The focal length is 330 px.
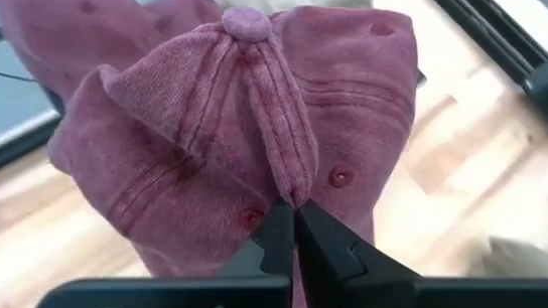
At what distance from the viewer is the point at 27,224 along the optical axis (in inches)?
14.15

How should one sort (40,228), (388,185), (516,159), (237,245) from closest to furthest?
1. (237,245)
2. (40,228)
3. (388,185)
4. (516,159)

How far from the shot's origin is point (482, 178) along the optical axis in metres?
0.478

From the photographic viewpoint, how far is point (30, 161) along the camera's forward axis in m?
0.381

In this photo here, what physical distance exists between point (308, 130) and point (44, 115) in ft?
1.355

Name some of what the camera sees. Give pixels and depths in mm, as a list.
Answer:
- top button (246,23): 105 mm

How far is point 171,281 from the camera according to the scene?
0.115ft

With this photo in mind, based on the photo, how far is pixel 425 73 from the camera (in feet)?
1.722

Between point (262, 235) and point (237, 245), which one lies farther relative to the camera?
point (237, 245)

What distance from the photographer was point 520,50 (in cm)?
55.5

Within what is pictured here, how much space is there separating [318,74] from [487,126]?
0.499m

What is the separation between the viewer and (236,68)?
4.22 inches

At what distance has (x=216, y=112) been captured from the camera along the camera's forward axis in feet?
0.349

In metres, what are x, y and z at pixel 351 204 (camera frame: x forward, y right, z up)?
(0.118, 0.028, -0.018)

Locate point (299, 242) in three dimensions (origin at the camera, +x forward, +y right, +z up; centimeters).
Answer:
(8.9, 0.7, -2.4)

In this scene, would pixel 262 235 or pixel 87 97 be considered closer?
pixel 262 235

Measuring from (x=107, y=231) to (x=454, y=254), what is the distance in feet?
1.444

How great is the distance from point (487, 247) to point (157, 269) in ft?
1.525
